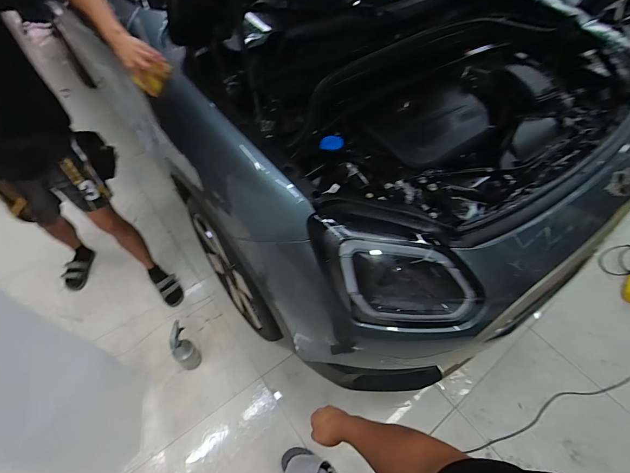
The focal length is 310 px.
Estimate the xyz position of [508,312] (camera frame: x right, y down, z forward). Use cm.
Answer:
(48.2, 19.3, 79.8)

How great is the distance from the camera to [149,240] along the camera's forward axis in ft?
5.744

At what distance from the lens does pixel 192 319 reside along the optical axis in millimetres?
1438

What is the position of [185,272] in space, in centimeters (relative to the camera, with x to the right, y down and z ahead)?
(-68.3, 19.2, 161.2)

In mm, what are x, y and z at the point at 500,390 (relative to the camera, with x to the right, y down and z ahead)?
(750, 626, 1278)

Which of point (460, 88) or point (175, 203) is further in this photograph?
point (175, 203)

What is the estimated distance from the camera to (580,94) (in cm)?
143.5

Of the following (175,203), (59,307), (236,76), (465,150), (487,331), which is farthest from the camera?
(175,203)

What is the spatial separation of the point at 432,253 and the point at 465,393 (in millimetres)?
937

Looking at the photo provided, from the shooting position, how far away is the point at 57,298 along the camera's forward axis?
1.420m

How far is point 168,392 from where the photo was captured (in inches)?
50.16

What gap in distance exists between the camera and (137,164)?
6.109ft

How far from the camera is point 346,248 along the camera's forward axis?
0.672 metres

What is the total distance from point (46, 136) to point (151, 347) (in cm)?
90.8

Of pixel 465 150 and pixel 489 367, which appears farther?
pixel 489 367

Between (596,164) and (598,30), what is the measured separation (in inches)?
36.79

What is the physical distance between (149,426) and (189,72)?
1.339 meters

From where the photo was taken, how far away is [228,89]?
96.9 cm

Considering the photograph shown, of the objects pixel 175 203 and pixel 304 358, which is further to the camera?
pixel 175 203

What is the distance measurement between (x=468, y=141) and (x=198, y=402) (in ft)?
4.768

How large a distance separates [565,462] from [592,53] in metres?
1.721

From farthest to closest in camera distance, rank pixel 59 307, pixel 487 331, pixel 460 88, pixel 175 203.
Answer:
pixel 175 203, pixel 59 307, pixel 460 88, pixel 487 331

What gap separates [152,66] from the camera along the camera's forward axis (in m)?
0.851
